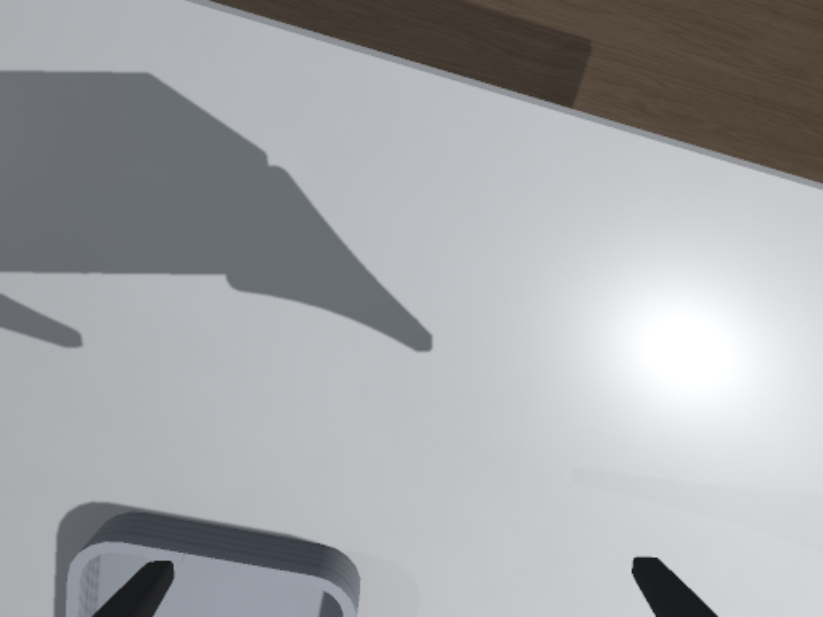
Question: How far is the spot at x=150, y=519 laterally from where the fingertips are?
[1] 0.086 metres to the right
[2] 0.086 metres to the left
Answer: [2]

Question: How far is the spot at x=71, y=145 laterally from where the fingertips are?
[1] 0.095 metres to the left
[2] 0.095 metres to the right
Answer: [1]

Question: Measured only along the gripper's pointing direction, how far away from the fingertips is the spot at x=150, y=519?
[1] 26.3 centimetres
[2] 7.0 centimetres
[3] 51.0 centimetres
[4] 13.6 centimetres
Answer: [2]

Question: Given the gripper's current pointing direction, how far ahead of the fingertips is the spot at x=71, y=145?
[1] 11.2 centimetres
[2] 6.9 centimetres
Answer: [2]

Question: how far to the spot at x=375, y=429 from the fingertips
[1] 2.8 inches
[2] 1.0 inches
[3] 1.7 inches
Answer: [1]

